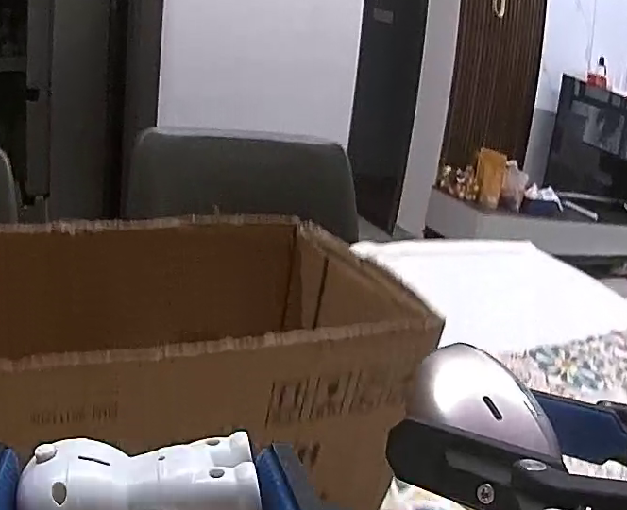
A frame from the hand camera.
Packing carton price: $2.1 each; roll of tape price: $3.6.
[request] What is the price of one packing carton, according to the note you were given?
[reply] $2.1 each
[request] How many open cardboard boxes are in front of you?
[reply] There is one open cardboard box.
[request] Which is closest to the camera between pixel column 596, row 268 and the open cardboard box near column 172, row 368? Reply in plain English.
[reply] The open cardboard box near column 172, row 368 is closer to the camera.
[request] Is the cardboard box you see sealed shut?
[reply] No, the top of the cardboard box is open.
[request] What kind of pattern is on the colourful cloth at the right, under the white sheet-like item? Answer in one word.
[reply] Floral
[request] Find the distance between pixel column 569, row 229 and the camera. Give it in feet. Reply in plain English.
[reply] Close to 9.9 feet.
